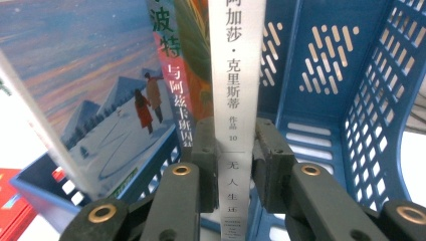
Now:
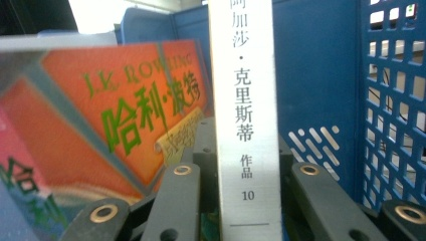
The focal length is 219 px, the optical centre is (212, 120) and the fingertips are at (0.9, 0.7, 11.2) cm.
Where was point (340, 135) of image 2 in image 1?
[358, 37]
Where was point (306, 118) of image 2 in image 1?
[333, 14]
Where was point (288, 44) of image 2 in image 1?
out of view
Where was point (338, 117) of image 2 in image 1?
[362, 18]
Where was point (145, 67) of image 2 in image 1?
out of view
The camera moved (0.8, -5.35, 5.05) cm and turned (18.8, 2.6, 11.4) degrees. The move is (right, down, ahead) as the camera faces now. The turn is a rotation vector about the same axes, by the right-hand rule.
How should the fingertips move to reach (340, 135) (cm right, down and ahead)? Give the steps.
Match in image 1: (358, 37)
Lens distortion: small
Corrected for the turn = (358, 37) rotated by (-18.8, -2.6, -11.4) degrees = (323, 90)
Shift in y = 90 - 135 = -45 px
Pixels from centre = 90 - 120 = -30 px
Depth = (focal length * move down - pixels from centre * move ahead) / shift = (219 * (-5.35) - (-30) * 5.05) / (-45) = (-1171.65 - (-151.5)) / (-45) = -1020.15 / (-45) = 22.7 cm
Right of the camera = (x - centre x) * depth / focal length = (340 - 212) * 22.7 / 219 = 13.3 cm
Down from the camera = (y - centre y) * depth / focal length = (135 - 120) * 22.7 / 219 = 1.6 cm
Offset = (right, down, depth) - fingertips = (13.3, 1.6, 22.7) - (0.9, 0.7, 11.2) = (12.4, 0.9, 11.5) cm
Would closing now pinch that exact spot? no
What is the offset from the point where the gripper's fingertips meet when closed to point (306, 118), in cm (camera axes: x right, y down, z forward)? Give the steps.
Match in image 1: (333, 14)
Lens distortion: small
Corrected for the turn = (333, 14) rotated by (-18.8, -2.6, -11.4) degrees = (295, 76)
Shift in y = 76 - 118 = -42 px
Pixels from centre = 76 - 120 = -44 px
Depth = (focal length * move down - pixels from centre * move ahead) / shift = (219 * (-5.35) - (-44) * 5.05) / (-42) = (-1171.65 - (-222.2)) / (-42) = -949.45 / (-42) = 22.6 cm
Right of the camera = (x - centre x) * depth / focal length = (306 - 212) * 22.6 / 219 = 9.7 cm
Down from the camera = (y - centre y) * depth / focal length = (118 - 120) * 22.6 / 219 = -0.2 cm
Offset = (right, down, depth) - fingertips = (9.7, -0.2, 22.6) - (0.9, 0.7, 11.2) = (8.8, -0.9, 11.4) cm
Would closing now pinch that exact spot? no
